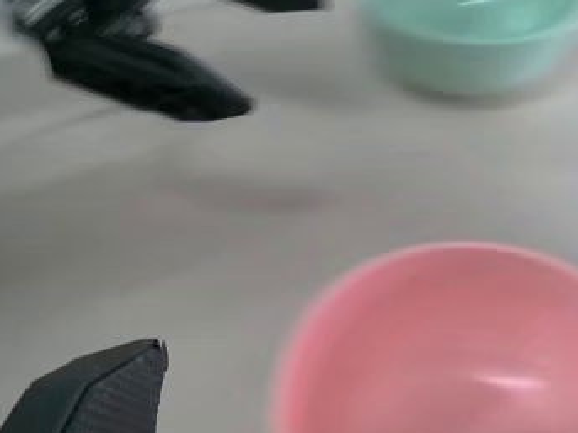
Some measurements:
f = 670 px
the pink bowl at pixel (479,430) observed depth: 0.244 m.
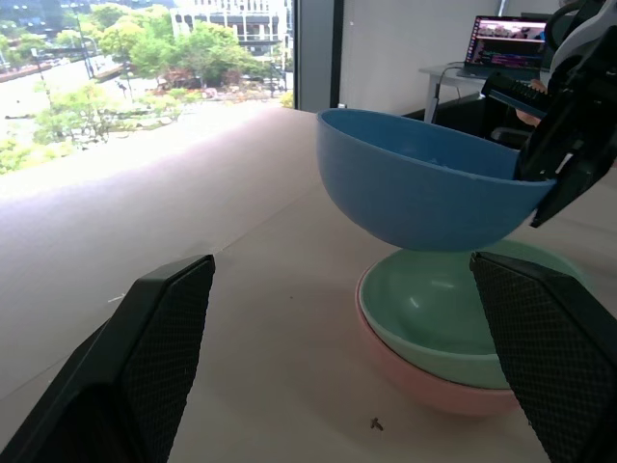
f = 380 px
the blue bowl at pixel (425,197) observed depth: 0.197 m.
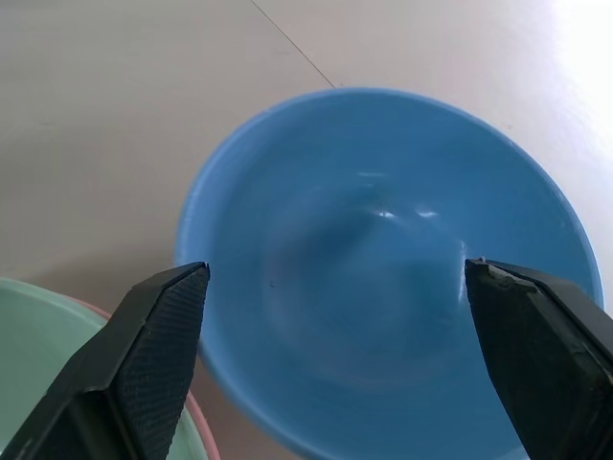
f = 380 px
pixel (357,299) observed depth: 0.163 m.
